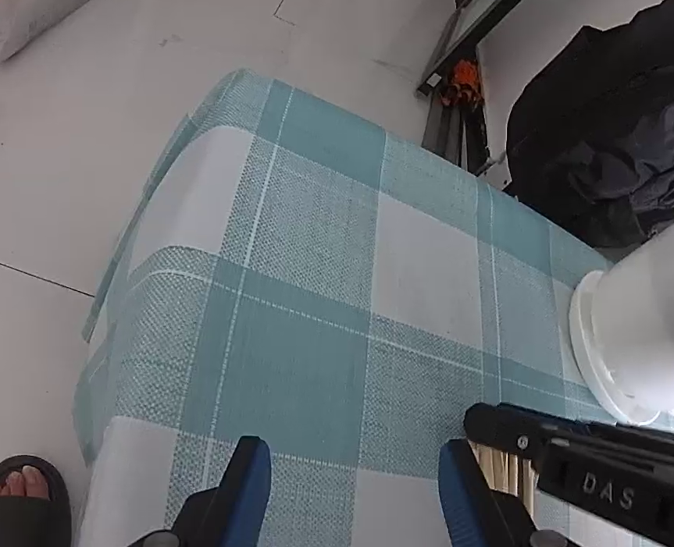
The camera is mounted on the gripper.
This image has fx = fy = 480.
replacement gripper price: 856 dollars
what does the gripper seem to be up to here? reaching over a covered table
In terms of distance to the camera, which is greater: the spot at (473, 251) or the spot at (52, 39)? Of the spot at (473, 251) and the spot at (52, 39), the camera is farther from the spot at (52, 39).
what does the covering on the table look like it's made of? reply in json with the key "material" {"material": "fabric"}
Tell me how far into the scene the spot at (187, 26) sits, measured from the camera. The camera's distance to the spot at (187, 26) comes out to 0.827 meters.
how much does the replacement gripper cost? the replacement gripper costs 856 dollars.
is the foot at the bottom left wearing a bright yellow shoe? no, the footwear is dark and open-toed
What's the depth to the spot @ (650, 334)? The camera is separated from the spot @ (650, 334) by 0.221 meters.
